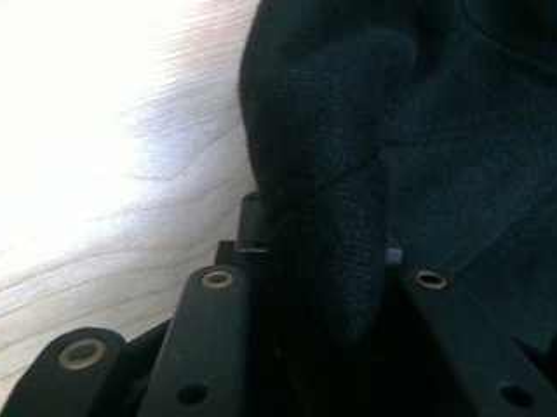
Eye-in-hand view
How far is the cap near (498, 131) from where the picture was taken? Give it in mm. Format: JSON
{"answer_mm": 170}

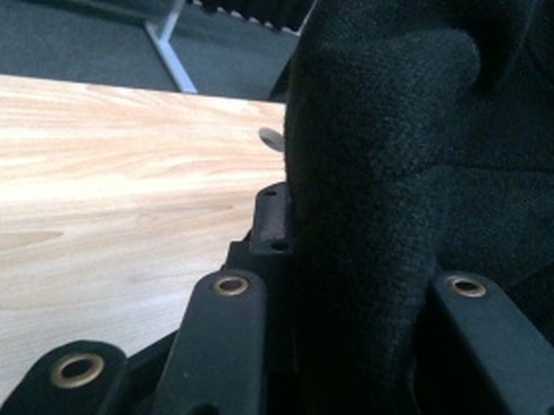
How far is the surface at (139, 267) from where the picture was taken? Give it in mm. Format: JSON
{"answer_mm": 350}

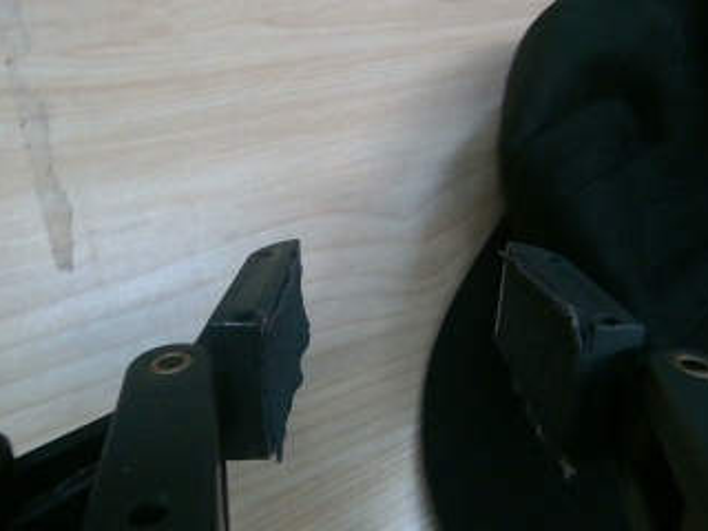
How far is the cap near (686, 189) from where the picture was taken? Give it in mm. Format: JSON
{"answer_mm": 177}

